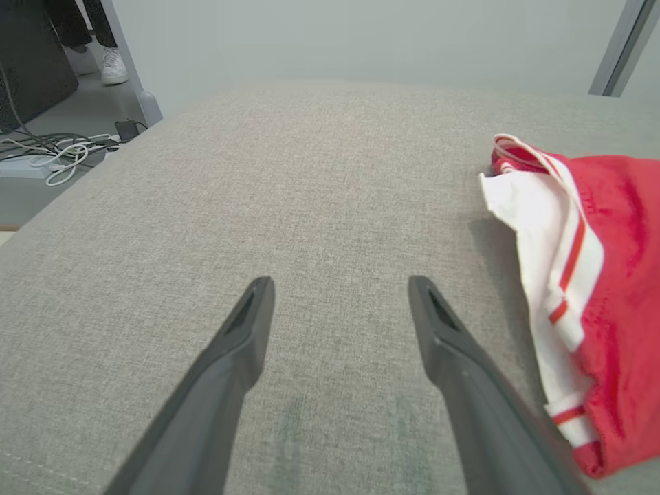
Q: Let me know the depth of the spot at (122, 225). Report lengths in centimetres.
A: 23.5 cm
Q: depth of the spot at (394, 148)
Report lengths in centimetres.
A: 27.5 cm
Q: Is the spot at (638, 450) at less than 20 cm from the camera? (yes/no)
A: Yes
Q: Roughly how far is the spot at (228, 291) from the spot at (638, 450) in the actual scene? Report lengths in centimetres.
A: 18.7 cm
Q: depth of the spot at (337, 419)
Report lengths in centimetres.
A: 13.7 cm
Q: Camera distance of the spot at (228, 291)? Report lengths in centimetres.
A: 18.4 cm
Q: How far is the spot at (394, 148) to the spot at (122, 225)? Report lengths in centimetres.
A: 20.8 cm
